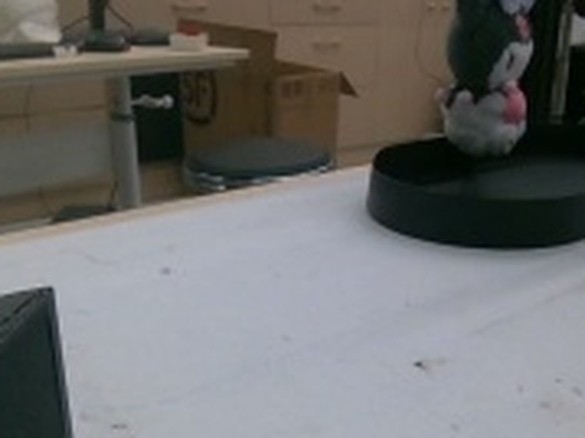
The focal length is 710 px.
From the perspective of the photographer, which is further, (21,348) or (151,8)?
(151,8)

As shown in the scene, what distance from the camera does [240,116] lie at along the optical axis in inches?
97.35

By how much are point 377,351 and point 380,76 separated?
291.2 cm

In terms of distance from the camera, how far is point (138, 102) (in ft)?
8.108

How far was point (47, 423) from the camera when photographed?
0.088 m

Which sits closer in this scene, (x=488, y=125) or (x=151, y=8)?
(x=488, y=125)

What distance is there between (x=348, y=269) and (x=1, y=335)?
0.303 meters

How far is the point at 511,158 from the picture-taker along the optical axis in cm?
62.0

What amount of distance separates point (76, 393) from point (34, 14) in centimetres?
168.7

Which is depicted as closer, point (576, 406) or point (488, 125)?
point (576, 406)

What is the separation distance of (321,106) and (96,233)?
6.844ft

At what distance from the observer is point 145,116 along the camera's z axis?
256.2 centimetres

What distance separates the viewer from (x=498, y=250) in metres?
0.404

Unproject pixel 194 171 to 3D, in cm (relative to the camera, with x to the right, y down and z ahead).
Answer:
(-19.7, -9.4, 147.2)

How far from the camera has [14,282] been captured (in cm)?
36.4

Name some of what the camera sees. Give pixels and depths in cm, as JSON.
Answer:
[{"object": "toy", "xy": [488, 44], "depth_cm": 49.1}]

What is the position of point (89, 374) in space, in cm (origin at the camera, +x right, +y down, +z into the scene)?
(-7.7, 6.0, 27.2)

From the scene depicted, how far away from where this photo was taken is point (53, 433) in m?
0.090
